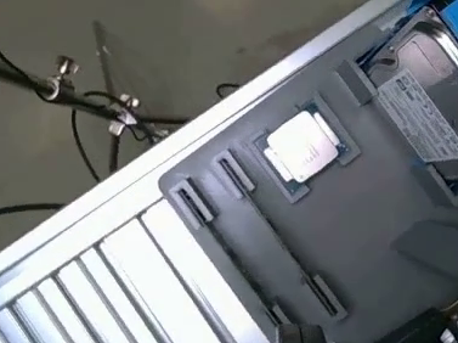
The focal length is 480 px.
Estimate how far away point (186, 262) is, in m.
0.366
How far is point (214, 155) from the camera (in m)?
0.359
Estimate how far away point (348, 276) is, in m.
0.357
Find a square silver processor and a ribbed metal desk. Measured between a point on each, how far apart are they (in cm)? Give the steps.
Square silver processor: pixel (301, 147), depth: about 34.8 cm
Ribbed metal desk: pixel (153, 280), depth: about 36.5 cm
Gap in the image plane: about 15.0 cm
Depth gap = 36.5 - 34.8 = 1.7 cm
Total distance = sqrt(gap in the image plane^2 + depth gap^2) = sqrt(15.0^2 + 1.7^2) = 15.1 cm
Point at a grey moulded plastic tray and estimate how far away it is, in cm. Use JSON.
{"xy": [394, 225], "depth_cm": 36.0}
